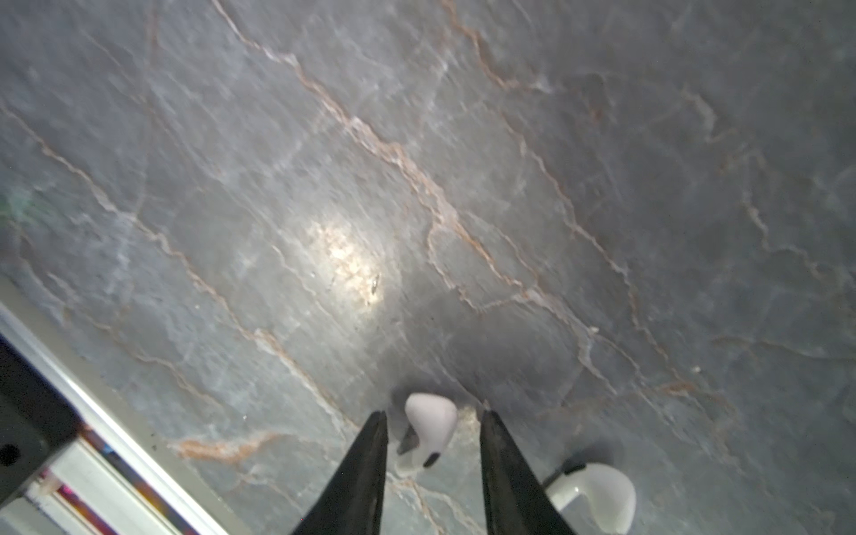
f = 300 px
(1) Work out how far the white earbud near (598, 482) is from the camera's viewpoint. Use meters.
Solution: 0.096 m
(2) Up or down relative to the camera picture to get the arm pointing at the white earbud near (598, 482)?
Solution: down
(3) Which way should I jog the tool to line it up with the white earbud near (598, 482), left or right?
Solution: right
